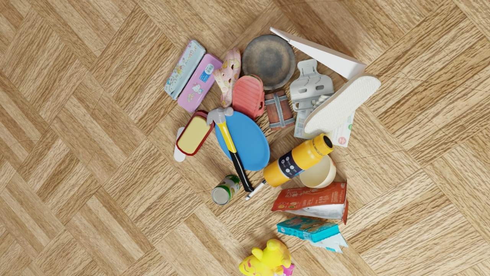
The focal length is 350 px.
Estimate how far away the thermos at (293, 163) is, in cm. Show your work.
Edges: (266, 181), (330, 140)
Physical size parallel to the image plane ~ 23.7 cm
Size in the image = sqrt((330 - 266)**2 + (181 - 140)**2) = 76 px
Distance from the camera = focal length * physical size / size in the image = 350 * 23.7 / 76 = 109.1 cm
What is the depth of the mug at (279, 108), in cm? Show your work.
Edges: (274, 92), (284, 128)
Physical size parallel to the image plane ~ 11.3 cm
Size in the image = sqrt((284 - 274)**2 + (128 - 92)**2) = 37 px
Distance from the camera = focal length * physical size / size in the image = 350 * 11.3 / 37 = 106.9 cm
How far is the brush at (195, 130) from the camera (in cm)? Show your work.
Edges: (208, 112), (181, 152)
Physical size parallel to the image plane ~ 16.6 cm
Size in the image = sqrt((208 - 181)**2 + (152 - 112)**2) = 48 px
Distance from the camera = focal length * physical size / size in the image = 350 * 16.6 / 48 = 121.0 cm
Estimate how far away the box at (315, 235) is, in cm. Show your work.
Edges: (276, 224), (348, 246)
Physical size parallel to the image plane ~ 23.4 cm
Size in the image = sqrt((348 - 276)**2 + (246 - 224)**2) = 75 px
Distance from the camera = focal length * physical size / size in the image = 350 * 23.4 / 75 = 109.2 cm
